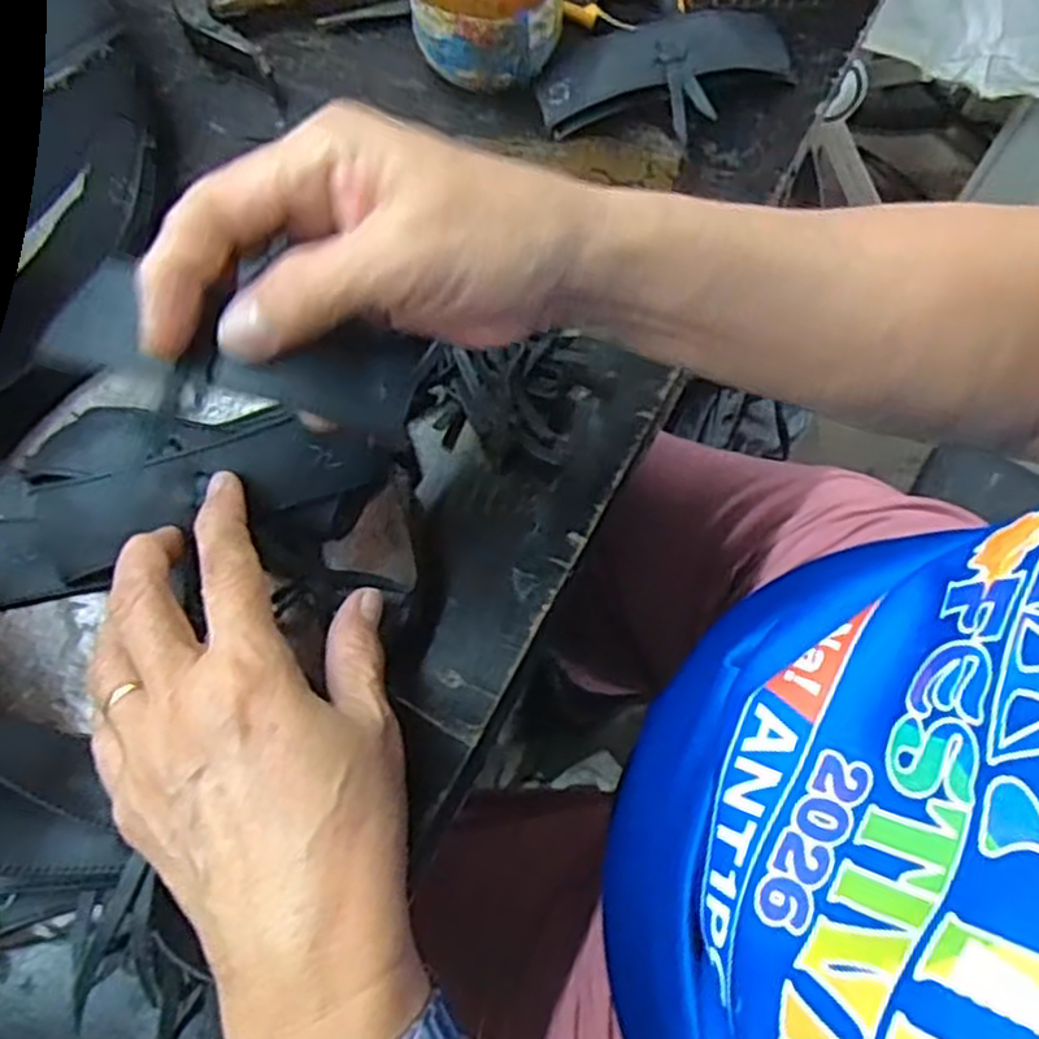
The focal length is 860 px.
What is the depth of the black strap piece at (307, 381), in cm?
26.6
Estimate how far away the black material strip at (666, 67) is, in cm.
43.4
